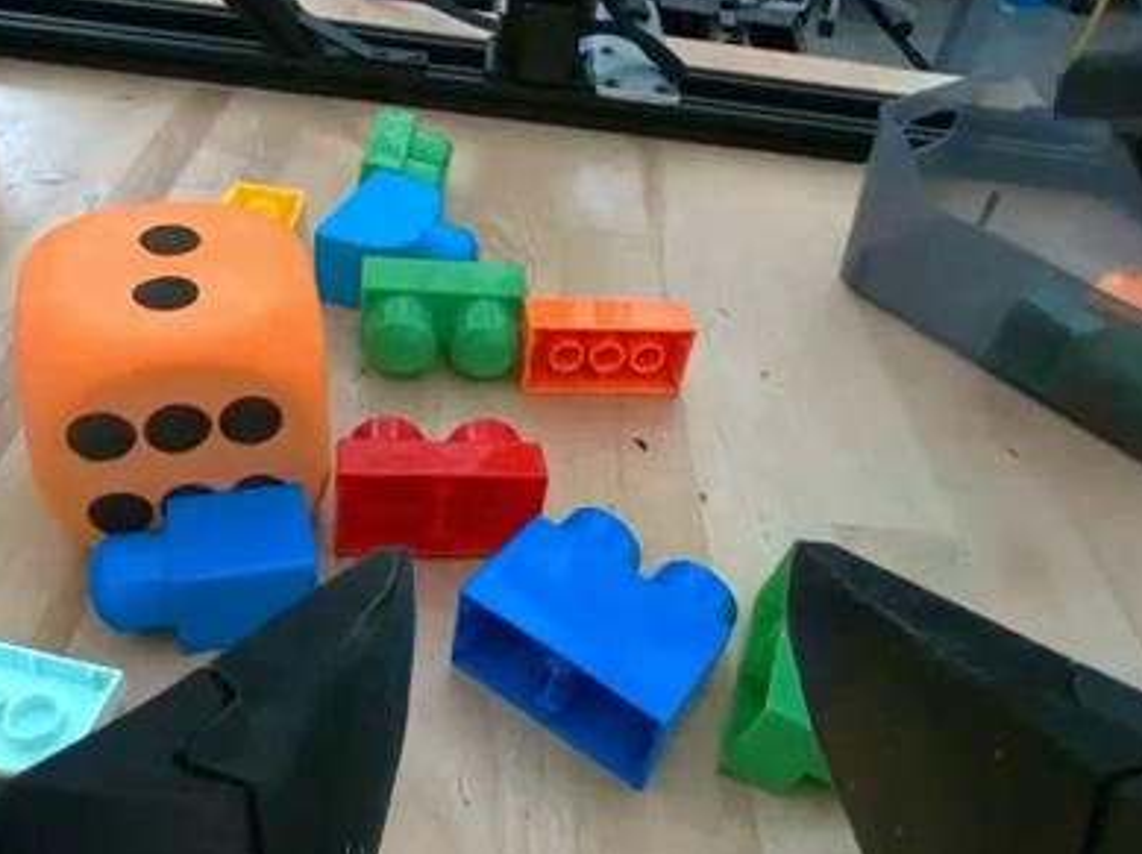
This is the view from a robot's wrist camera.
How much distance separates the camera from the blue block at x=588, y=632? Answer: 247 mm
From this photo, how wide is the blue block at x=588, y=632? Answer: 64 mm
